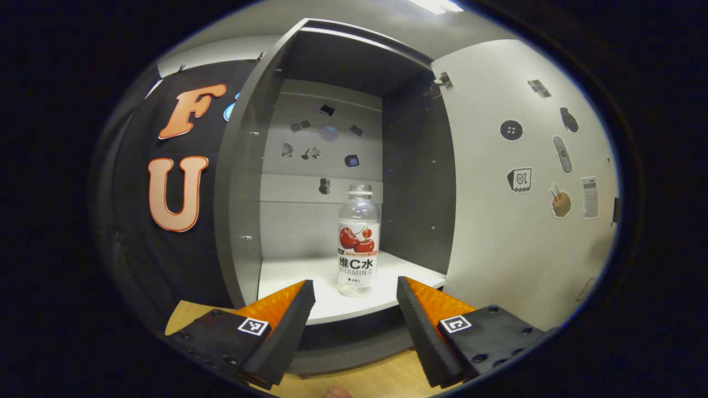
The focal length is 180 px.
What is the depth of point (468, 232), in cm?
27.1
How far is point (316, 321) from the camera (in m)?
0.191
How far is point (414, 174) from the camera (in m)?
0.435
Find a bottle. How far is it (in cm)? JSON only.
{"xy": [360, 224], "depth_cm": 25.0}
